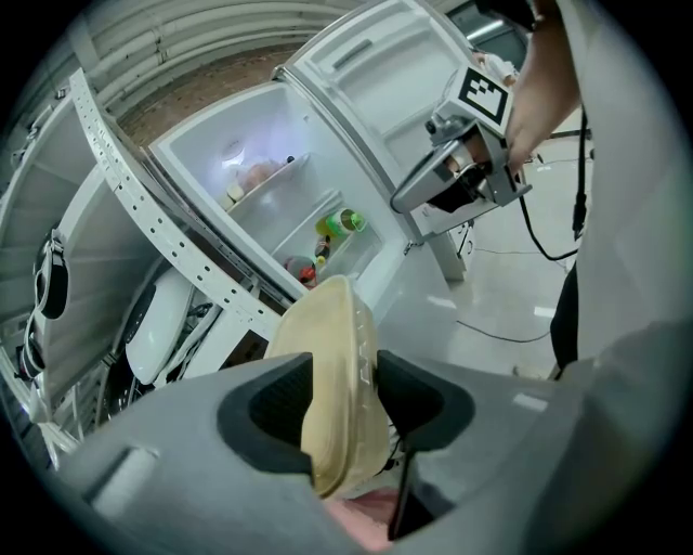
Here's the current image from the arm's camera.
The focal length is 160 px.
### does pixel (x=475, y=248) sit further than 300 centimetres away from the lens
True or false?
False.

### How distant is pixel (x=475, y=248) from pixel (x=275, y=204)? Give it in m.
Straight-line distance, pixel (x=275, y=204) to pixel (x=475, y=248): 1.525 metres.

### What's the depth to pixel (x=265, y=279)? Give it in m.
From where the picture was taken, pixel (x=265, y=279) is about 0.414 metres away.

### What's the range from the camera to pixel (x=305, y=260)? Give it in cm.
The z-distance from the camera to pixel (x=305, y=260) is 58.1 centimetres.

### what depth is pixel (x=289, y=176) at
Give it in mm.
From the lens, pixel (x=289, y=176) is about 684 millimetres away.

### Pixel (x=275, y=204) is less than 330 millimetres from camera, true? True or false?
False.

